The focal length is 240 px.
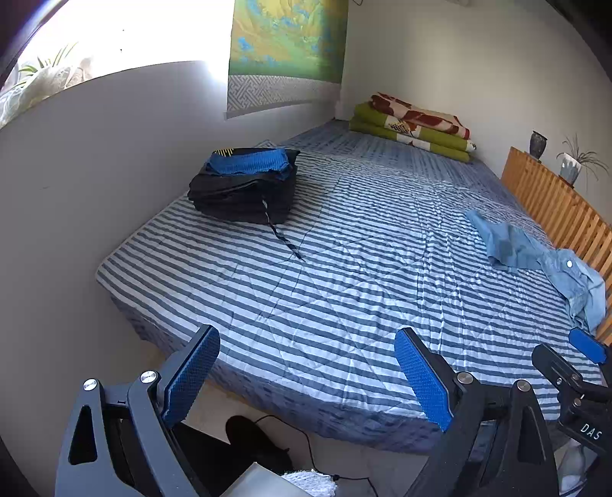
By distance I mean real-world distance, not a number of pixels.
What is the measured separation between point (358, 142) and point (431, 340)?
1.20m

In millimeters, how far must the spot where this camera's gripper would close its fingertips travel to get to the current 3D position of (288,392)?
217

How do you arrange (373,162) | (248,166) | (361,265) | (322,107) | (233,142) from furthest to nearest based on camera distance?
(322,107) > (373,162) > (233,142) > (248,166) > (361,265)

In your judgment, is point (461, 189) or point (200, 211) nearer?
point (200, 211)

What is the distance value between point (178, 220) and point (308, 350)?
0.47m

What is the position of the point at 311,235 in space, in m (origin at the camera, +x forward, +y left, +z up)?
(0.517, -0.009, 0.051)

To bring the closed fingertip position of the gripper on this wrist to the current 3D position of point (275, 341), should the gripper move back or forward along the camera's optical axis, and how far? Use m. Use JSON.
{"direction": "forward", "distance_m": 0.197}

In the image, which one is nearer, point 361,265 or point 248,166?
point 361,265

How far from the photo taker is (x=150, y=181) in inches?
19.76

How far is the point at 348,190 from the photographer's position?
0.69 meters

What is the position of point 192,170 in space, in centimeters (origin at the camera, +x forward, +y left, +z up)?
(63.5, 36.3, 27.7)

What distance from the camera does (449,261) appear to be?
0.47 metres

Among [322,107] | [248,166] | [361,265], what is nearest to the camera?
[361,265]

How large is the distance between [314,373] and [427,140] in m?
1.58

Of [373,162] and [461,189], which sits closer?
[461,189]

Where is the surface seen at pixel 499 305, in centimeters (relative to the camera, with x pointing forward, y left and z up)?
(36.7, -40.8, -10.1)

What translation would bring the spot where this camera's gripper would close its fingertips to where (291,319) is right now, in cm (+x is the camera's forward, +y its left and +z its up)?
(22.7, 2.5, -6.0)

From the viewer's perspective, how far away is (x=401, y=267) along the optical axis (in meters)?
0.46

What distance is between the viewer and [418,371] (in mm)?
88

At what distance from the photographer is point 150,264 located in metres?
0.42

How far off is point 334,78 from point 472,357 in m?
1.92

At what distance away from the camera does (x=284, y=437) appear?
53.5 centimetres

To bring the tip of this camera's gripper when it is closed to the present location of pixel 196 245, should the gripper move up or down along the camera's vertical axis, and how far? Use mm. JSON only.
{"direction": "up", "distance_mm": 64}

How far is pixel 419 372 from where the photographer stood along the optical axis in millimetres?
87

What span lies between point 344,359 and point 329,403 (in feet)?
0.22

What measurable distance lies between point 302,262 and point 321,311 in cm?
11.6

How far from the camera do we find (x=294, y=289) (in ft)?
1.32
